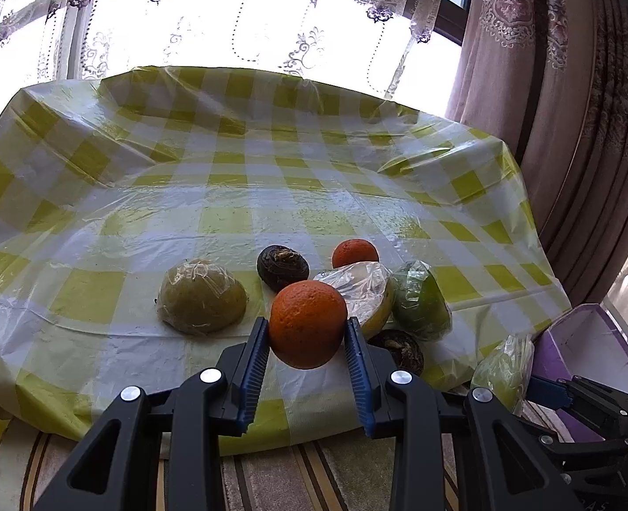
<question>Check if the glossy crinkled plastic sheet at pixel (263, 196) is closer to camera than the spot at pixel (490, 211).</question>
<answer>yes</answer>
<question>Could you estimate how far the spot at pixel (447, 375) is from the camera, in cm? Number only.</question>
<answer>16.4</answer>
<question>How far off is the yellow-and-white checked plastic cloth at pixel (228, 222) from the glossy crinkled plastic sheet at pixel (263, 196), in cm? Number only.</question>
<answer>8.1</answer>
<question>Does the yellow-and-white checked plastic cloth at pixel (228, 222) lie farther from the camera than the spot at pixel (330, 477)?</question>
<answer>yes</answer>
